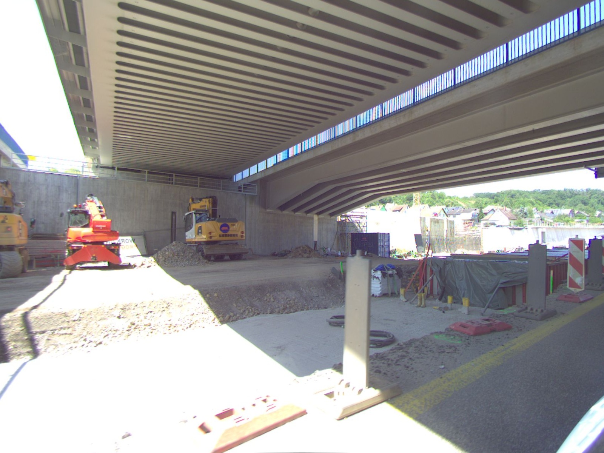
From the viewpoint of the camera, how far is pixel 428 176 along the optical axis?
978 inches

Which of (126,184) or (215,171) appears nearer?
(126,184)

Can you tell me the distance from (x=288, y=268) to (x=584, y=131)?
13834mm

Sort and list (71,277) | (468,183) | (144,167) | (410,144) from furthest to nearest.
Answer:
(144,167) → (468,183) → (410,144) → (71,277)

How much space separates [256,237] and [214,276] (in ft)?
67.8

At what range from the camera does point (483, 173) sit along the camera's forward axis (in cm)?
2308

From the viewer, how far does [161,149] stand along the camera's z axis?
2491cm

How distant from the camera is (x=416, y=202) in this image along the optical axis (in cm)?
7829

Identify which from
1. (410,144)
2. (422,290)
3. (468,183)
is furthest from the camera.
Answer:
(468,183)

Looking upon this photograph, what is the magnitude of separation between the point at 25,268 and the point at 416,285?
16826 mm

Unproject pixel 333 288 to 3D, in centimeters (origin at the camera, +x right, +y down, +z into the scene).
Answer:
(109, 210, 1318)

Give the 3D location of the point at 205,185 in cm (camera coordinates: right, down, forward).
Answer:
(-872, -353, 3380)

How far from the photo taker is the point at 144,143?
23.1 meters

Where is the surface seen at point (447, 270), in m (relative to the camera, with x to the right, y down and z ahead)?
(4.87, 1.43, 12.52)

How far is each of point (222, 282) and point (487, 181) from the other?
2073cm

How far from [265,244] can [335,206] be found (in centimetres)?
824

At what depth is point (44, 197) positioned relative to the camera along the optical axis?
2464cm

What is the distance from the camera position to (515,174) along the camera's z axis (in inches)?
910

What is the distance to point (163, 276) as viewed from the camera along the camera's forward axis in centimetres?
1553

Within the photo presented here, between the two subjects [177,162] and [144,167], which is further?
[144,167]

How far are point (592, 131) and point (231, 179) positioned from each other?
27.2 m

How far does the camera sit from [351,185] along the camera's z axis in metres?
30.5

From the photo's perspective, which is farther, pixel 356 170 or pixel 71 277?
pixel 356 170
